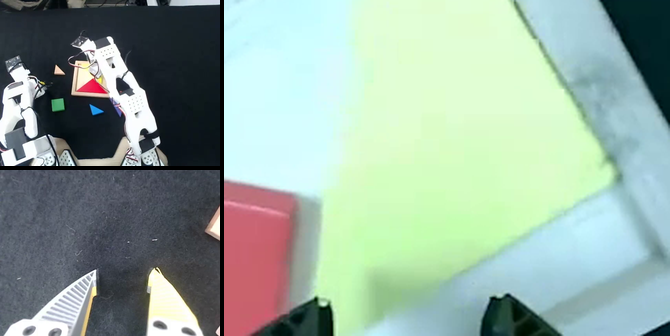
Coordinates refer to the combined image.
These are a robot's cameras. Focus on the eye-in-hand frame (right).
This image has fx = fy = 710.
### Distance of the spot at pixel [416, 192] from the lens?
Looks like 5.3 inches.

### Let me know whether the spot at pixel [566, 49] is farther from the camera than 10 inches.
No.

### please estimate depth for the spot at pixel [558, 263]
The depth is 5.5 inches.

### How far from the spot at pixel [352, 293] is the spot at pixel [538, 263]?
I get 1.5 inches.

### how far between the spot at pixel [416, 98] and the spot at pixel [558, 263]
That's roughly 1.7 inches.

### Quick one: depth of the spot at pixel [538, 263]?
Its depth is about 5.5 inches.

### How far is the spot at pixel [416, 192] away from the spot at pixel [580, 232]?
Around 1.3 inches.

